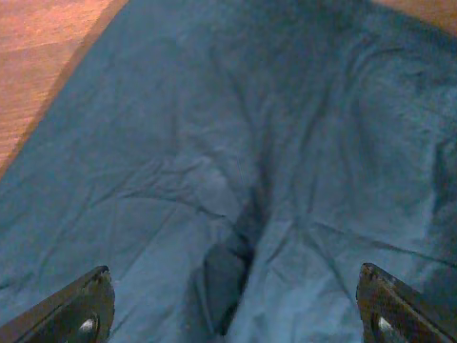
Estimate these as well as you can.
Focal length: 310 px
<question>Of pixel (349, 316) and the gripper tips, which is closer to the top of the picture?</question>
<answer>The gripper tips</answer>
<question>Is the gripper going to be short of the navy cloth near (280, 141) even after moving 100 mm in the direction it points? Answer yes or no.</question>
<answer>Yes</answer>
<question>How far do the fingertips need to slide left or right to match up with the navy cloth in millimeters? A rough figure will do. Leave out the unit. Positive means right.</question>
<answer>+45</answer>
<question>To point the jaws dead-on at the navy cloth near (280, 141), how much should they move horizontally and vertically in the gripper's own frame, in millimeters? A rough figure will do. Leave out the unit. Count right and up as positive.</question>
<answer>+45, -42</answer>
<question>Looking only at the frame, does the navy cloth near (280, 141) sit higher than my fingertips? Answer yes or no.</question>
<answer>Yes</answer>
